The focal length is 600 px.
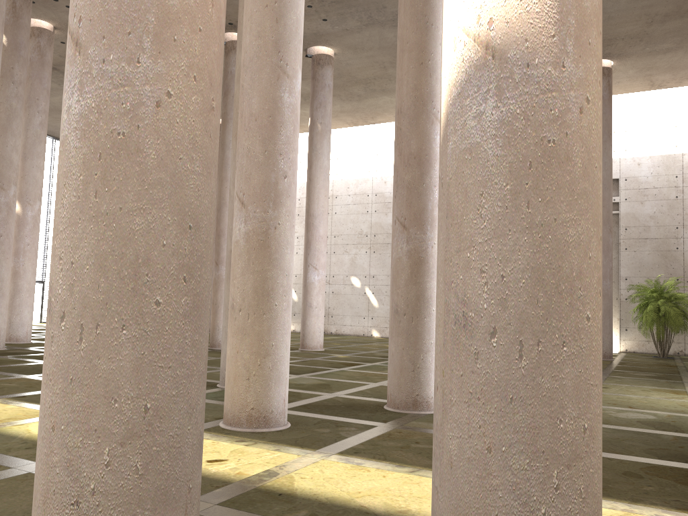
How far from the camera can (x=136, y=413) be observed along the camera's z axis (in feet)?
8.94

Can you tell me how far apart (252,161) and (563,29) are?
5.16 metres

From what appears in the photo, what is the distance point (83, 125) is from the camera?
2822 millimetres

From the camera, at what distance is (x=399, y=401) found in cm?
883

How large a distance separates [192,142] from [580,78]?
1.87 metres

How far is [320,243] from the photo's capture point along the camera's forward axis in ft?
66.7

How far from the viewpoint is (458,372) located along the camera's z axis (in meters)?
2.75

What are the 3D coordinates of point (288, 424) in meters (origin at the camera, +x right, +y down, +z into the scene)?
(-0.70, 2.09, 7.50)

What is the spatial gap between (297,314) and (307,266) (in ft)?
40.5

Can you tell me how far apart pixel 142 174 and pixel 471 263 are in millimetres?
1590

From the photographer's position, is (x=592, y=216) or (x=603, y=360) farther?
(x=603, y=360)

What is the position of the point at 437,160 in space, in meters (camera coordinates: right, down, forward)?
(1.43, -1.49, 9.12)

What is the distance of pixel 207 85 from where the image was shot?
10.0 ft

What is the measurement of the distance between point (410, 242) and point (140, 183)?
6472 millimetres

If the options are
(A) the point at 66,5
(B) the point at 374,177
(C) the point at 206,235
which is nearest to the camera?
(C) the point at 206,235

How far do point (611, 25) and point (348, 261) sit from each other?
16732mm

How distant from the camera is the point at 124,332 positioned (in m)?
2.73

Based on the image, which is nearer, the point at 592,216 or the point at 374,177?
the point at 592,216

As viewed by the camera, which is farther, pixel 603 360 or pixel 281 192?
pixel 603 360

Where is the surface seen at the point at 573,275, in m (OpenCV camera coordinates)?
(1.02, 0.08, 2.65)

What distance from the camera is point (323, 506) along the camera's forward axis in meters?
4.54

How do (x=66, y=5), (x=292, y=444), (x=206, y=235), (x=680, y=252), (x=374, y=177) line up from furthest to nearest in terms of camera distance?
(x=374, y=177)
(x=680, y=252)
(x=66, y=5)
(x=292, y=444)
(x=206, y=235)

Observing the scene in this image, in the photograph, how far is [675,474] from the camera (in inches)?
230
